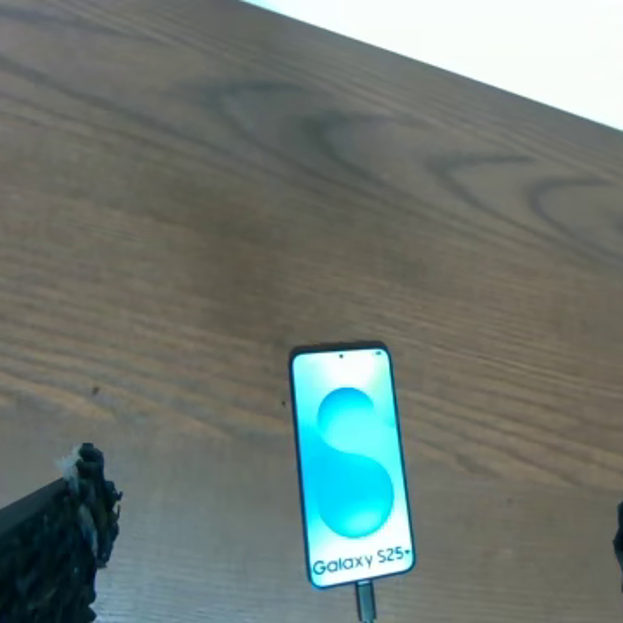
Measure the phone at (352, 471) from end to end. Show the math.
True span ≈ 16.0 cm
Opposite edges: (342, 345), (362, 579)
Apparent span = √((362 − 342)² + (579 − 345)²) = 235 px
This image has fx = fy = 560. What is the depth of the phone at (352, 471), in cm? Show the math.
Distance from the camera = focal length × true span / apparent span = 560 × 16.0 / 235 = 38.1 cm
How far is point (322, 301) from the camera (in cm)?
42.4
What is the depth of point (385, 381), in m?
0.414
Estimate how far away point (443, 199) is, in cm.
48.0
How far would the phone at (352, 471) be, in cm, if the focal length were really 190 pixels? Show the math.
Distance from the camera = focal length × true span / apparent span = 190 × 16.0 / 235 = 12.9 cm
